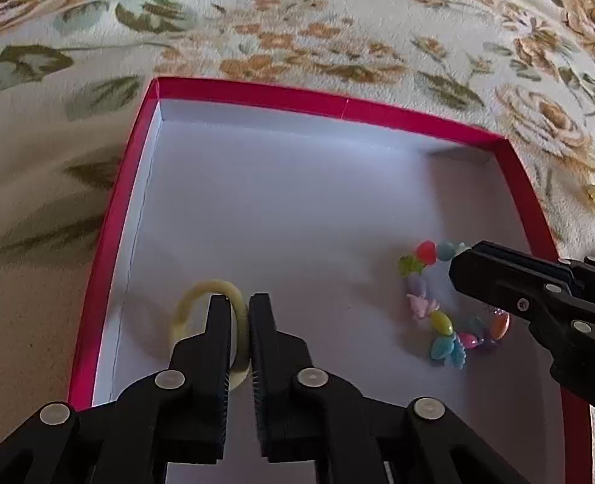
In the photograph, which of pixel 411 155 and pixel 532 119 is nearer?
pixel 411 155

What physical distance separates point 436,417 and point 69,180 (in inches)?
6.85

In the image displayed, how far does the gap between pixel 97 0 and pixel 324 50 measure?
198mm

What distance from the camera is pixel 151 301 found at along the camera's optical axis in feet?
0.445

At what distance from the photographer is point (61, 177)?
0.154 metres

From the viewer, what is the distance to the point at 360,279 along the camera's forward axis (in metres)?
0.165

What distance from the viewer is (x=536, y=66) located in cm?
35.6

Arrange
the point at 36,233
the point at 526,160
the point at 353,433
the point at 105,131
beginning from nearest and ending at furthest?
the point at 353,433 → the point at 36,233 → the point at 105,131 → the point at 526,160

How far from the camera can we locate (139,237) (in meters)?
0.147

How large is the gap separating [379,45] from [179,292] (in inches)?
10.24

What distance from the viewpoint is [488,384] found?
153mm

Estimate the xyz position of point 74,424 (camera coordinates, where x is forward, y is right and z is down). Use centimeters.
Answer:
(6.1, -4.4, 3.9)

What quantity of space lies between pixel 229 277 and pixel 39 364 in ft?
0.278

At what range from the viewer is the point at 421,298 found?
162 mm

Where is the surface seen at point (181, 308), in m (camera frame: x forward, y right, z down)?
(0.133, -0.042, 0.025)

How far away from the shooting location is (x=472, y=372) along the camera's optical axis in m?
0.155

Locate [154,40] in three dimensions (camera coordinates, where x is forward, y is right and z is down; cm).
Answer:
(24.0, -10.5, -15.3)

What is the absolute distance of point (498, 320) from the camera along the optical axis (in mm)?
158

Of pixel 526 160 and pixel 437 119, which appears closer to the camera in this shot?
pixel 437 119

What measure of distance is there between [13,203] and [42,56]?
0.149 m

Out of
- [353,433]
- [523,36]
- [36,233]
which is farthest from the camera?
[523,36]

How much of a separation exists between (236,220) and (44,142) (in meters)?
0.123

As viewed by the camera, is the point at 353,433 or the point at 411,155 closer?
the point at 353,433
